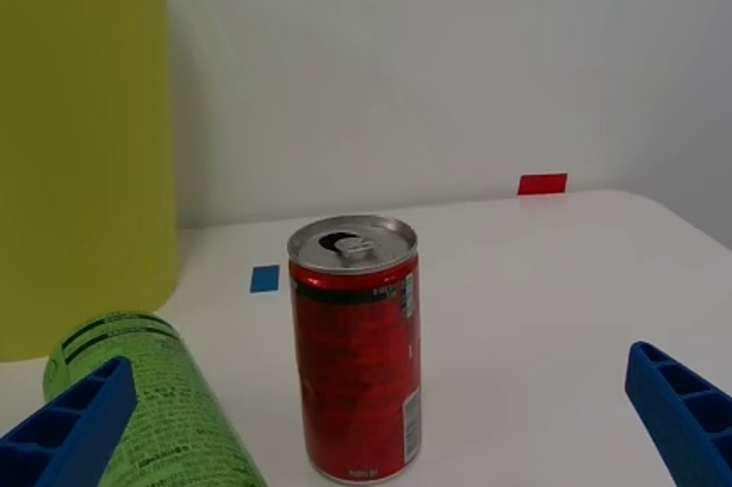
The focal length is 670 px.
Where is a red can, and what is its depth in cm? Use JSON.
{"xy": [357, 323], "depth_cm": 25.0}
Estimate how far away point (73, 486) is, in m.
0.112
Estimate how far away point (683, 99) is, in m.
0.582
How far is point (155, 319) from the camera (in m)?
0.304
